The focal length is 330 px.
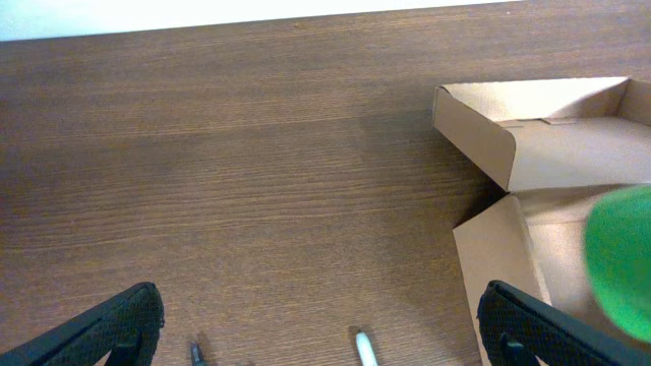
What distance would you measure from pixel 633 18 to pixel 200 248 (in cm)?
57.3

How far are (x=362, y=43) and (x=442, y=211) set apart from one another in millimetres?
217

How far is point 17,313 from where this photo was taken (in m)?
0.274

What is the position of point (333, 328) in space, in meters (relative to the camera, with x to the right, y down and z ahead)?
(0.005, 0.121, 0.274)

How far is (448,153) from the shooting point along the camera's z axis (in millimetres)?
337

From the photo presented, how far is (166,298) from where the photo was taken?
0.922ft

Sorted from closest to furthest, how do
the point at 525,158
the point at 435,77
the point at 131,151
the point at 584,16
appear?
the point at 525,158
the point at 131,151
the point at 435,77
the point at 584,16

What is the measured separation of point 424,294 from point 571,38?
0.363 metres

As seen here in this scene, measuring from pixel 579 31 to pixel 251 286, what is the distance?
480mm

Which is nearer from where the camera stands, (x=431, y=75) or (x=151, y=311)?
(x=151, y=311)

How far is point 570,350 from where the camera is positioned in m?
0.062

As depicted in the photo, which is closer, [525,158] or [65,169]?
[525,158]

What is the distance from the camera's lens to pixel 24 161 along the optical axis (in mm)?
326

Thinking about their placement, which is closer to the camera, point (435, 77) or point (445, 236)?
point (445, 236)

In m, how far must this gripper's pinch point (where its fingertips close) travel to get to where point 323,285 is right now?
0.200

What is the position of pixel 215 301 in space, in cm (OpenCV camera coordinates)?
(-9.5, 10.0, 28.1)

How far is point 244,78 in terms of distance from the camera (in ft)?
1.204

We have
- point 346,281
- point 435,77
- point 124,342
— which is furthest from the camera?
point 435,77

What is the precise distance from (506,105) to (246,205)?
0.272 m

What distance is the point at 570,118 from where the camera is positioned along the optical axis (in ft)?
1.088

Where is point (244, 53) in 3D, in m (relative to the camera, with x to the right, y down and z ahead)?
(-0.095, -0.151, 0.380)

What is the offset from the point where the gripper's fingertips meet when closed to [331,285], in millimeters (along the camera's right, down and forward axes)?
(5, 55, 192)

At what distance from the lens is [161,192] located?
0.316 meters

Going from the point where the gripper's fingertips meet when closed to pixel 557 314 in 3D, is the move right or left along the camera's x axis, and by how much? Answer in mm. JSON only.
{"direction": "right", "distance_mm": 51}

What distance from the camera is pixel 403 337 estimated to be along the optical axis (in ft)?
0.896

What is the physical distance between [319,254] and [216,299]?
0.096 m

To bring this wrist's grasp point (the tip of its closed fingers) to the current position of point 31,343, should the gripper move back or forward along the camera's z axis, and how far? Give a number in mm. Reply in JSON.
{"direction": "back", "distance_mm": 34}
